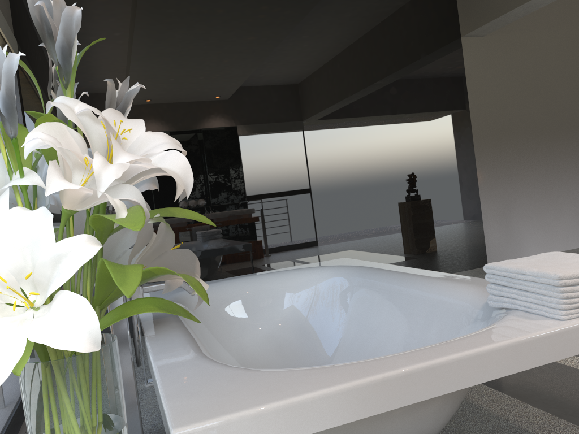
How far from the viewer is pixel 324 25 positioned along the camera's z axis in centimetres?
451

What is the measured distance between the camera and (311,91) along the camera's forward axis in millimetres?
4458

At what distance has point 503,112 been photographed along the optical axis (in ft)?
16.9

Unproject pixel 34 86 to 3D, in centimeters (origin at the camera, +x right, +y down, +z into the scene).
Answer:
(-189, -93, 372)

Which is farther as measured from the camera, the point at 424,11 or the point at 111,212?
the point at 424,11

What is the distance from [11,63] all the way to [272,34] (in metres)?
3.99

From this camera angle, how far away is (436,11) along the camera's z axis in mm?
4916

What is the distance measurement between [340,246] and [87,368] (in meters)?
3.89

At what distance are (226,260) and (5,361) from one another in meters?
3.65

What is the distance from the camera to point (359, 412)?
3.61 feet

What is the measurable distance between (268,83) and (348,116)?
79 centimetres

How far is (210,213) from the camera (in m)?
4.14

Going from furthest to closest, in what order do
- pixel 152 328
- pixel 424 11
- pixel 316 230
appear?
pixel 424 11 → pixel 316 230 → pixel 152 328

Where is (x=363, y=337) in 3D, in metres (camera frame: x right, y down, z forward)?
(0.36, 0.62, 2.48)

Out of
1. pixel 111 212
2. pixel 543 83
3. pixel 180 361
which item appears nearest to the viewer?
pixel 180 361

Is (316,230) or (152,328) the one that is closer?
(152,328)

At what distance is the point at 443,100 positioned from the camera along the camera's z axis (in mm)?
4921

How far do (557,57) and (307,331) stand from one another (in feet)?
14.8

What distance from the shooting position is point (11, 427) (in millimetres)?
2223

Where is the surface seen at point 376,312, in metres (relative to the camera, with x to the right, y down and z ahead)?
(0.42, 0.49, 2.44)

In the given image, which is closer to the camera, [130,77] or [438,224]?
[130,77]

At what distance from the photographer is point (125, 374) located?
1.72 m

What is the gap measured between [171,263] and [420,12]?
15.6 ft
